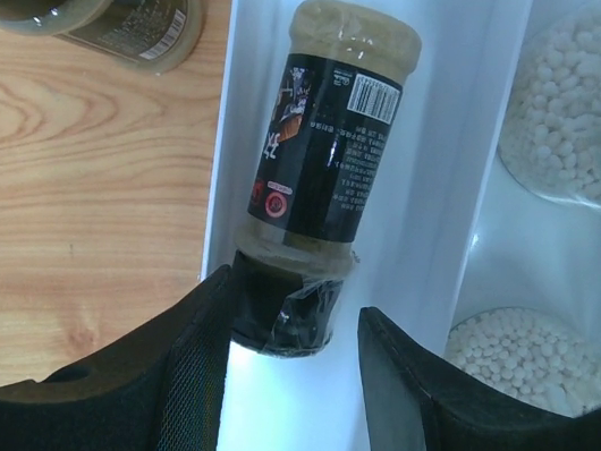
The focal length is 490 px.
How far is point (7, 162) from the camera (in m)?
0.190
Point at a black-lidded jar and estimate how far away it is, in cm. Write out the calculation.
Position in the image: (354, 53)
Endpoints: (259, 351), (365, 8)
Apparent size = sqrt((365 - 259)^2 + (351 - 8)^2) = 359 px
Actual size ≈ 10.4 cm
Distance = focal length * actual size / apparent size = 490 * 10.4 / 359 = 14.2 cm
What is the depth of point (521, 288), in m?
0.185
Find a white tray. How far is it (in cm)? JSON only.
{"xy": [577, 264], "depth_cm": 18.2}
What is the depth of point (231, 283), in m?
0.149
